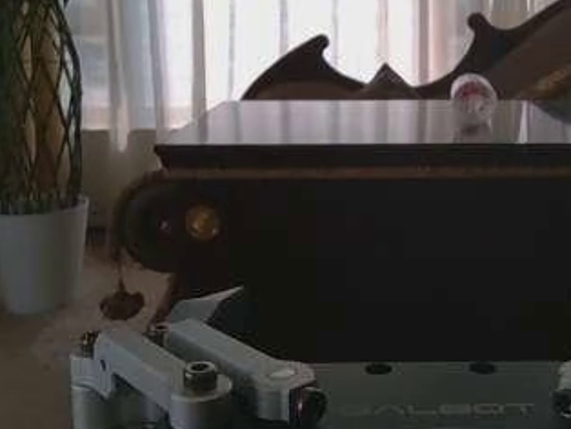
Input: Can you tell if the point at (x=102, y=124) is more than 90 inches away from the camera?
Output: Yep
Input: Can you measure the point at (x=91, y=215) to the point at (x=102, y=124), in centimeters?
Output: Approximately 40.5 centimeters.
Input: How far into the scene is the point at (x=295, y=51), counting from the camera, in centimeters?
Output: It's about 244.4 centimeters away.
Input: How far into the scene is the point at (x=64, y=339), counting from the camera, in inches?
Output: Around 89.3 inches.
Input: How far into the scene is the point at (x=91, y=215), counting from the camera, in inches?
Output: Somewhere near 129.0 inches.
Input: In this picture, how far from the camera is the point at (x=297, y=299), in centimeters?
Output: Somewhere near 90.4 centimeters.
